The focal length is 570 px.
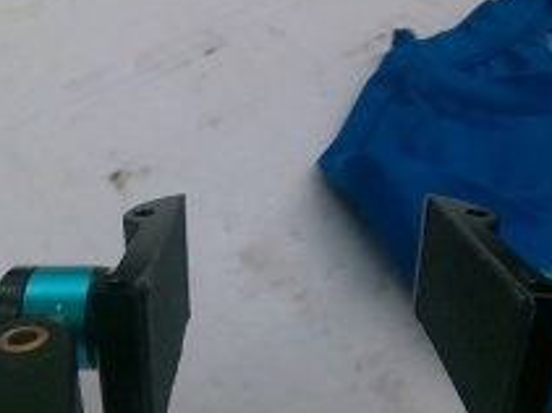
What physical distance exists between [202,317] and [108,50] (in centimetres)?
12.3

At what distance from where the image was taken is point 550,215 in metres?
0.191

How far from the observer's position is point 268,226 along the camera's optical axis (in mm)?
175

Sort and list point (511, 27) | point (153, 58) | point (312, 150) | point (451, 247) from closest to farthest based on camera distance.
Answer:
point (451, 247) → point (312, 150) → point (153, 58) → point (511, 27)

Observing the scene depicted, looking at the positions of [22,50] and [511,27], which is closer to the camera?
[22,50]

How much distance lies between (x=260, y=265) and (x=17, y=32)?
141 millimetres

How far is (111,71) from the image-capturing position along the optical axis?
0.214 metres

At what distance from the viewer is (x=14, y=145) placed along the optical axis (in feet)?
0.601

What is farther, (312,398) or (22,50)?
(22,50)

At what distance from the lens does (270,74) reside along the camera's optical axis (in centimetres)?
22.5

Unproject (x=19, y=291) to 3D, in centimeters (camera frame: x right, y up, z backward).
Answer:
(-3.6, -1.2, -7.8)

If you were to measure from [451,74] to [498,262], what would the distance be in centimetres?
15.5

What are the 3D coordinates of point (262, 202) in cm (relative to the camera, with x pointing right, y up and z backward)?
(-0.4, 0.1, -18.1)

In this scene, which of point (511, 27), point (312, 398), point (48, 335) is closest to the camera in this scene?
point (48, 335)

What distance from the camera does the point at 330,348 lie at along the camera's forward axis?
0.494ft

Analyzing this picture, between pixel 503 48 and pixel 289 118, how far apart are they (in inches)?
4.28

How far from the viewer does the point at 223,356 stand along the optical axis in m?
0.145

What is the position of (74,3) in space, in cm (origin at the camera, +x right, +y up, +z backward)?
(-8.5, 8.5, -23.9)

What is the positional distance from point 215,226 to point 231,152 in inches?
1.28

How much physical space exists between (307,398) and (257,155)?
0.283ft

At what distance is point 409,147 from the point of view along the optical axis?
202 mm

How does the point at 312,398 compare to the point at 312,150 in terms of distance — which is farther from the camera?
the point at 312,150

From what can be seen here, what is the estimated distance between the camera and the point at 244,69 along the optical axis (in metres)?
0.225
